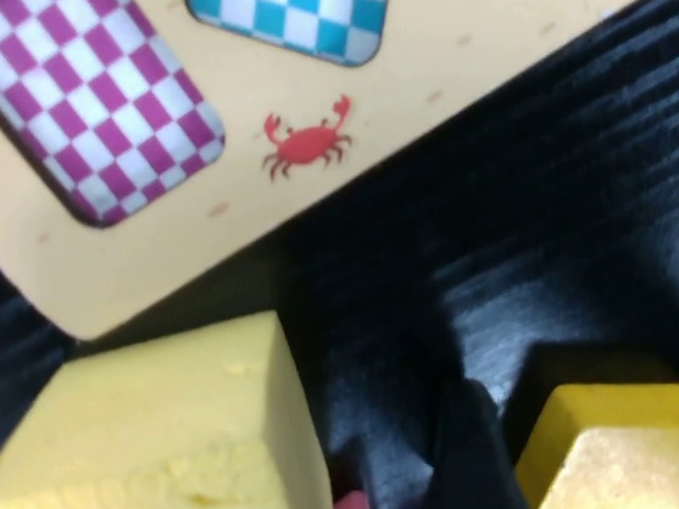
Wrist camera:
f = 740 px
1. i need the depth for the small yellow pentagon block located at x=616, y=465
4.5 inches
2. Kindly provide the distance between pixel x=234, y=491 and pixel x=229, y=162.
1.7 inches
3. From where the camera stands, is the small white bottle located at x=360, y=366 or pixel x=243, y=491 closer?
I don't see a small white bottle.
4. What distance separates pixel x=135, y=246 from pixel x=56, y=251?
0.4 inches
